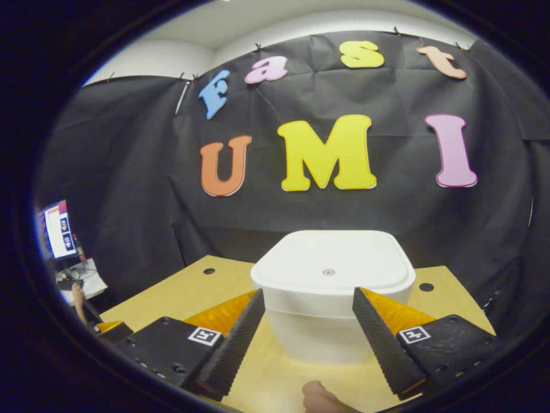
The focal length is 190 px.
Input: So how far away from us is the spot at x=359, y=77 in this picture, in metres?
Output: 0.495 metres
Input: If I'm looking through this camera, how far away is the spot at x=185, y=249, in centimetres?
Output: 102.1 centimetres
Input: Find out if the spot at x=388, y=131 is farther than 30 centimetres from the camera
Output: yes
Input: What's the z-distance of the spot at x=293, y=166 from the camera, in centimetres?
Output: 67.1 centimetres
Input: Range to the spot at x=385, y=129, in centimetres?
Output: 49.5 centimetres
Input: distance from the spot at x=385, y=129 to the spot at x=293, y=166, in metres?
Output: 0.372 metres
